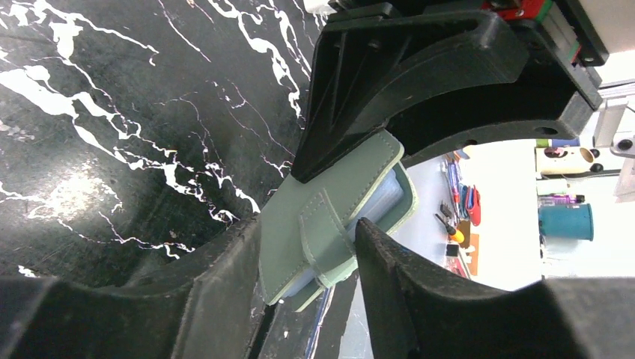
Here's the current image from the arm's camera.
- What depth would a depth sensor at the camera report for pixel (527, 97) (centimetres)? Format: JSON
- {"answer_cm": 12.2}
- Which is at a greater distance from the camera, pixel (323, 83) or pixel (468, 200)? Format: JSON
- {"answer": "pixel (468, 200)"}
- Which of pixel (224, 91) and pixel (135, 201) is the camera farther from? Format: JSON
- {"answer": "pixel (224, 91)"}
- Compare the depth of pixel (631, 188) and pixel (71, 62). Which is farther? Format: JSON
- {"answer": "pixel (631, 188)"}
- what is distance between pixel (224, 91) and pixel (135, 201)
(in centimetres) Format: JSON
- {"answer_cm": 10.1}
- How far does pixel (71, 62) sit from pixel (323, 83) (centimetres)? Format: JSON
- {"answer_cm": 12.4}
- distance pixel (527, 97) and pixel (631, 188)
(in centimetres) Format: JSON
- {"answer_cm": 91.0}
